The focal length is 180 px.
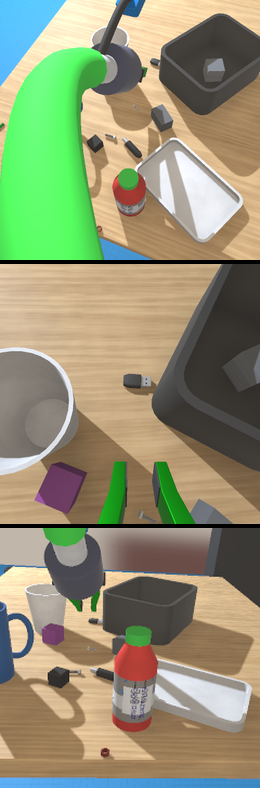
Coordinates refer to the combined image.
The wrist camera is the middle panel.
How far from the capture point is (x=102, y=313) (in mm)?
244

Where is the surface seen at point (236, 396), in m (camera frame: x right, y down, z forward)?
(0.129, 0.003, 0.222)

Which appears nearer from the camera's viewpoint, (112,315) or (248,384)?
(248,384)

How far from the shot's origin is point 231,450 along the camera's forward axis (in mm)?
177

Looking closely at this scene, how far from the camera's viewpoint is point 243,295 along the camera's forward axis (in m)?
0.237

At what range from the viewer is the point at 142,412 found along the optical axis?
210mm

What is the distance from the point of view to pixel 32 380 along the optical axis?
16.2 centimetres

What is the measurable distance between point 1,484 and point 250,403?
0.287 m

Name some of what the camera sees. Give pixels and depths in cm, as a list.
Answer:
- cube [61,486]: 15.3 cm
- bolt [146,517]: 17.5 cm
- plug [136,381]: 21.1 cm
- bin [225,333]: 24.8 cm
- cup [10,411]: 16.9 cm

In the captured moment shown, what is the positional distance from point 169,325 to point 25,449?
225 millimetres

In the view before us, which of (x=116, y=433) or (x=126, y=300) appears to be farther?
(x=126, y=300)

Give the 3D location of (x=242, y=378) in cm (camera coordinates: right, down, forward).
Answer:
(12.9, -1.8, 21.0)

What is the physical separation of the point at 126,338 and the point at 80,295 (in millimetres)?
93

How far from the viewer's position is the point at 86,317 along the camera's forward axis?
24.0 cm

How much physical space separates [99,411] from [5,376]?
9.7cm

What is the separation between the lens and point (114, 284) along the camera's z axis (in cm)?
26.1

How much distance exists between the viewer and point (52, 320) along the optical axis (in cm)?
23.5
